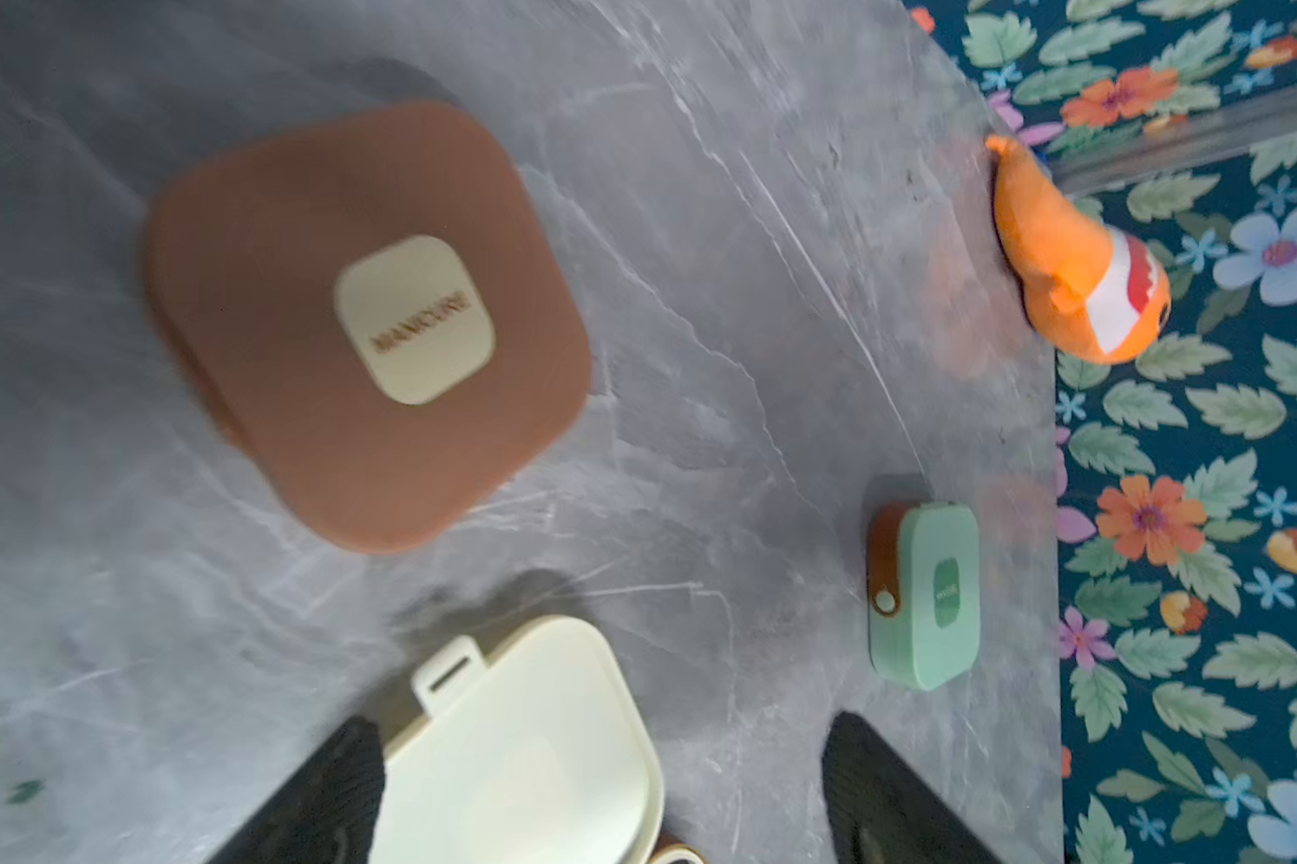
To place the lid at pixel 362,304 at the mint green case at pixel 923,643, the robot would have to move it horizontally to the right in the image.
the mint green case at pixel 923,643 is the destination; in depth from the camera, the lid goes farther
Toward the mint green case at pixel 923,643, the lid must move in the image in this vertical direction: down.
